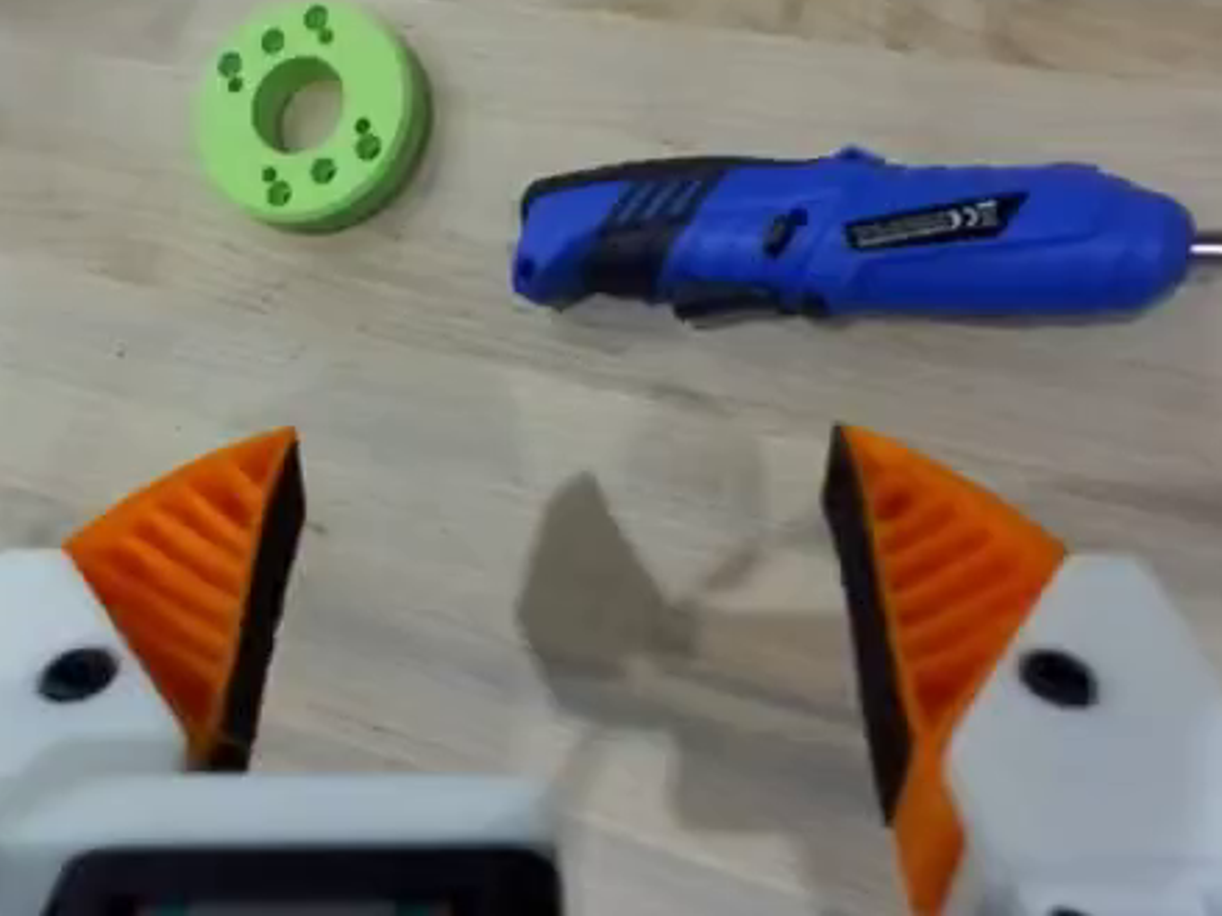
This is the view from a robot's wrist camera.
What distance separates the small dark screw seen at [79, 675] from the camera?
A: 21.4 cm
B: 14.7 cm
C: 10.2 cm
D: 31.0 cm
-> B
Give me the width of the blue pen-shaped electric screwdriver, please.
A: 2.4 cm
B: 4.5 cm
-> B
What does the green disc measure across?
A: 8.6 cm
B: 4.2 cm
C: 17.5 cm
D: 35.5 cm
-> A
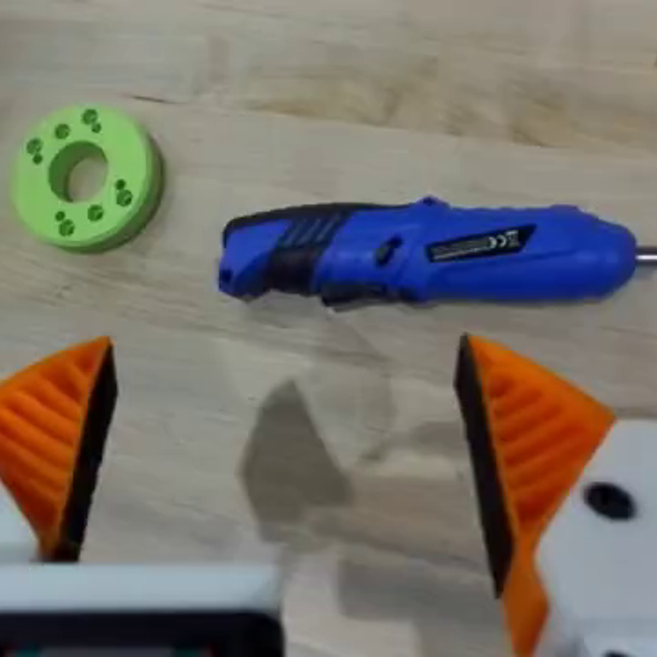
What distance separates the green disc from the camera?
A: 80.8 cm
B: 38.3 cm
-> B
